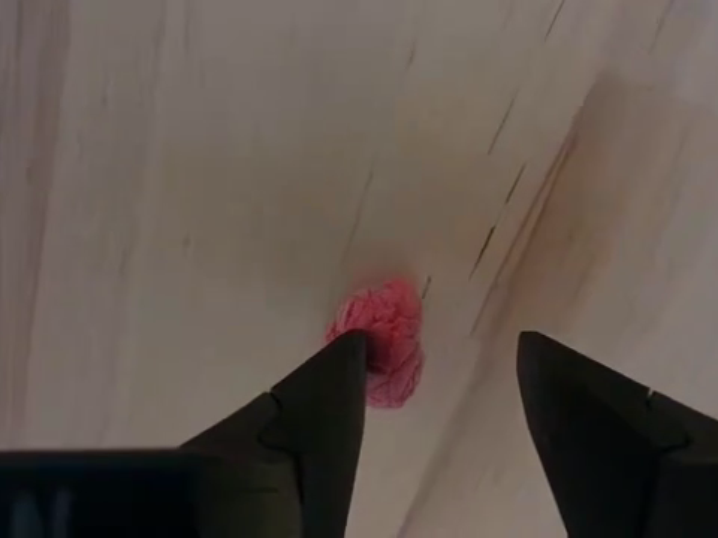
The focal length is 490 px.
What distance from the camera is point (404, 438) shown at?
145 mm

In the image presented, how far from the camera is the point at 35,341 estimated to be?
0.134 m

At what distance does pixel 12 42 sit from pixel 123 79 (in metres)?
0.023

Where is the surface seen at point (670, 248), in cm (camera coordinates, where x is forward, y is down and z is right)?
(12.3, -0.5, 8.4)

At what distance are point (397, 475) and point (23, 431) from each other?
0.357ft

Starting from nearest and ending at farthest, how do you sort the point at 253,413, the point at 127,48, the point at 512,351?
the point at 253,413, the point at 127,48, the point at 512,351

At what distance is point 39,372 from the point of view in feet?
0.450

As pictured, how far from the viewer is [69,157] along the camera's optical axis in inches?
4.61

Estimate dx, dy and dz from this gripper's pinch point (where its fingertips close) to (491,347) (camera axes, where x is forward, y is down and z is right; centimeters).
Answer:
(2.5, 0.2, 1.8)

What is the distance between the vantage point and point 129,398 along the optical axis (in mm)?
140

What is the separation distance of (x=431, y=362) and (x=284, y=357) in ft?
0.134

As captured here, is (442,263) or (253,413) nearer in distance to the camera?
(253,413)

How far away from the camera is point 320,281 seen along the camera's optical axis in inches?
5.01

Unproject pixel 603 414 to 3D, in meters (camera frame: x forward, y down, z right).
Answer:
(0.068, 0.021, 0.036)

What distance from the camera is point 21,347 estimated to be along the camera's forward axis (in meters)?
0.134

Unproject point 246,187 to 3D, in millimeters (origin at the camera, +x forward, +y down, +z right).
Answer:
(119, -20, -27)

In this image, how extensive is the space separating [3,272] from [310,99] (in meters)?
0.088

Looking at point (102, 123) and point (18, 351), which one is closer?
point (102, 123)

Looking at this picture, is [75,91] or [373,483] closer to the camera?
[75,91]

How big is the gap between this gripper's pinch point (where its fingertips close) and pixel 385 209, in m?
0.039

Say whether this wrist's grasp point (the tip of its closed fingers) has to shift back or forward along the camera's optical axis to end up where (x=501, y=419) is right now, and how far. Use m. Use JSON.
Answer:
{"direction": "forward", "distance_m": 0.034}

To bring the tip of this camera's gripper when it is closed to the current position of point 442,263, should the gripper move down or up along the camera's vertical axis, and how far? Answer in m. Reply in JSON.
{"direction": "up", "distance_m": 0.021}

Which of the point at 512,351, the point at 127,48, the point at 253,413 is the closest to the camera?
the point at 253,413

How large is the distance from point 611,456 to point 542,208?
69 millimetres

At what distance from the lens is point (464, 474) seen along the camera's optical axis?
150 millimetres

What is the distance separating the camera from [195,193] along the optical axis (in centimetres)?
12.0

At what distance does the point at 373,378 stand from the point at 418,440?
0.109ft
